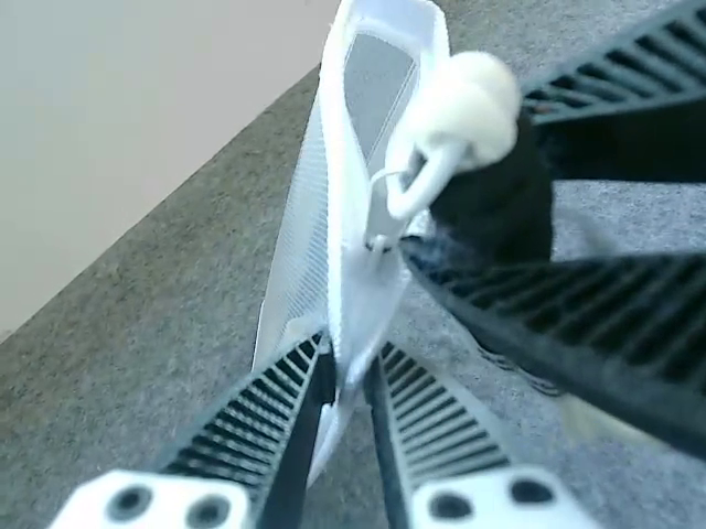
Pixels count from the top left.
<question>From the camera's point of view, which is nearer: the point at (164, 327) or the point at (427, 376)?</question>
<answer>The point at (427, 376)</answer>
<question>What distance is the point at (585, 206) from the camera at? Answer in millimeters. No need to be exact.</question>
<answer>347 millimeters</answer>
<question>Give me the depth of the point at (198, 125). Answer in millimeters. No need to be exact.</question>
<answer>485 millimeters</answer>
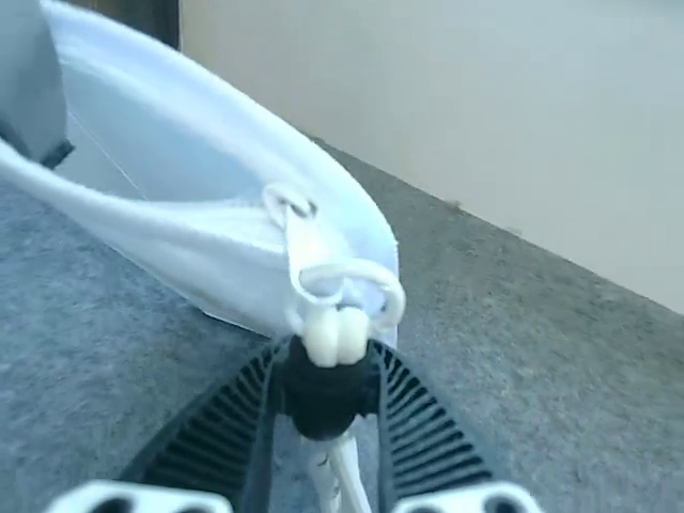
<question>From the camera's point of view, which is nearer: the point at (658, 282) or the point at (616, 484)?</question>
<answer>The point at (616, 484)</answer>
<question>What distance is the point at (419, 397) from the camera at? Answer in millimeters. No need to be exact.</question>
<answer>101 millimeters</answer>
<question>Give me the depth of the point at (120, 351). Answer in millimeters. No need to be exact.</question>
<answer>255 millimeters</answer>
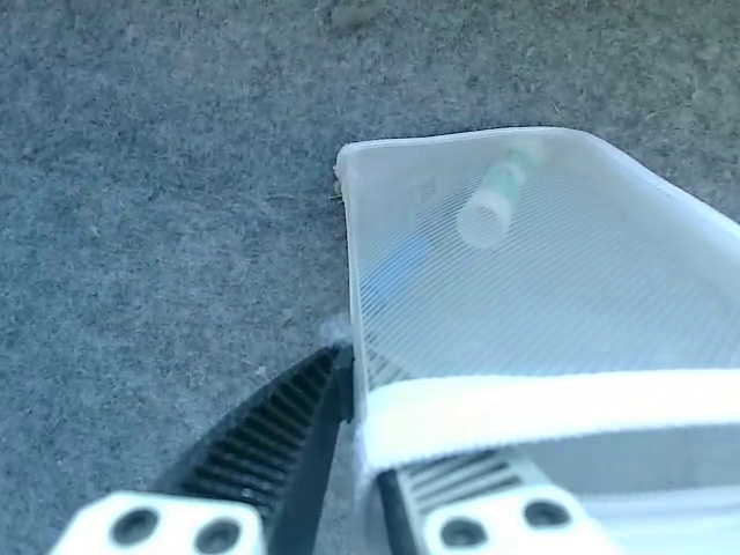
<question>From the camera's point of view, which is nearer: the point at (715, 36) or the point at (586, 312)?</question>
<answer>The point at (586, 312)</answer>
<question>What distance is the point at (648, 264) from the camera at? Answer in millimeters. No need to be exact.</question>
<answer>251 millimeters</answer>
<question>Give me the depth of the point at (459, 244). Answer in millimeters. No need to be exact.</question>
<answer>260 millimeters</answer>
